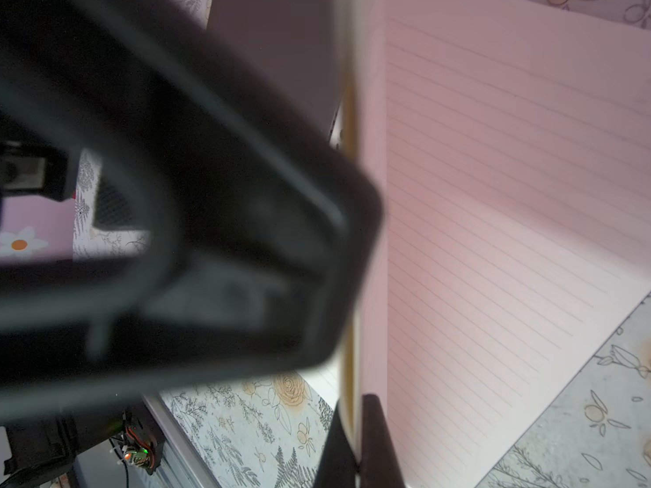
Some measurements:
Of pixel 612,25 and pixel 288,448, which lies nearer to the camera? The closer one is pixel 612,25.
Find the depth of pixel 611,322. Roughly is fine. Around 5in.
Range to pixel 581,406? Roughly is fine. Looks like 5in.
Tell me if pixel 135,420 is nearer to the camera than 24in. yes
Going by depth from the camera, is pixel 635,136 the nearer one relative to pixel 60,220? yes
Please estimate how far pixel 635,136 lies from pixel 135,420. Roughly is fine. Somewhere around 23in.
